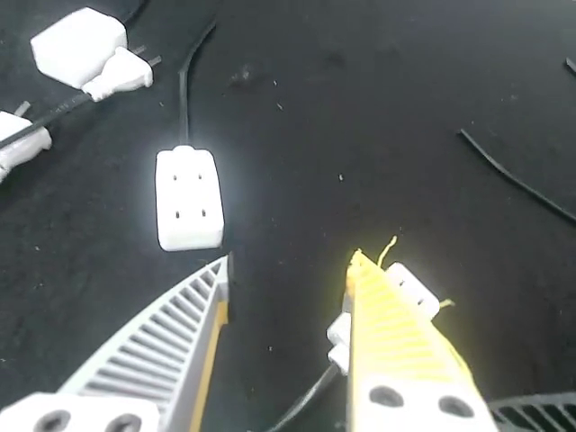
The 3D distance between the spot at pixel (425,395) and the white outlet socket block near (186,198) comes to 146 mm.
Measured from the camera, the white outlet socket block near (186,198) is 196 mm away.
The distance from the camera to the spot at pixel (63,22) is 232 mm.
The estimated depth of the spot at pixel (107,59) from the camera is 240 mm.
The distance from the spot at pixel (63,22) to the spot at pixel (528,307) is 311 mm.
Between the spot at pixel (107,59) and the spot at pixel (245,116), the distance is 87 mm.
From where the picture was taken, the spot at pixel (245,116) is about 268 mm away.
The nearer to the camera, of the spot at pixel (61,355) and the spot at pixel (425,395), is the spot at pixel (425,395).
